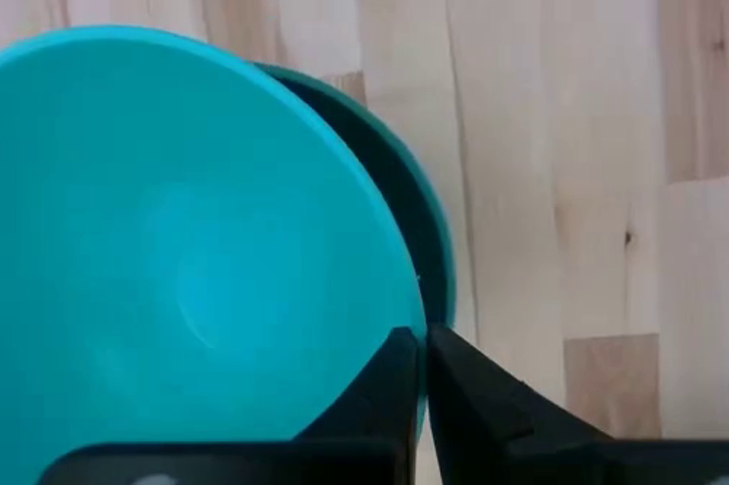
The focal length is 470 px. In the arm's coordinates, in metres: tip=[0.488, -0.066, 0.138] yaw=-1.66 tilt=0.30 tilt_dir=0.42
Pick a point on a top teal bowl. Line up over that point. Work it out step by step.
Top teal bowl: pixel (153, 261)
Where the gripper would land: (435, 279)
Offset right in the picture ~ -0.093 m
Offset up in the picture ~ 0.016 m
Picture right, in the arm's axes = (cos(yaw), sin(yaw)) = (cos(-1.66), sin(-1.66)) = (-0.089, -0.996)
Picture up, in the arm's axes = (-sin(yaw), cos(yaw)) = (0.996, -0.089)
Move = offset right * picture right + offset up * picture up = -0.093 * (-0.089, -0.996) + 0.016 * (0.996, -0.089) = (0.024, 0.091) m
Goal = tip + move = (0.488, -0.066) + (0.024, 0.091) = (0.512, 0.025) m
Distance to move = sqrt(0.024**2 + 0.091**2) = 0.094 m
Lined up to begin with (within 0.02 m)? 0.094 >= 0.02, so no
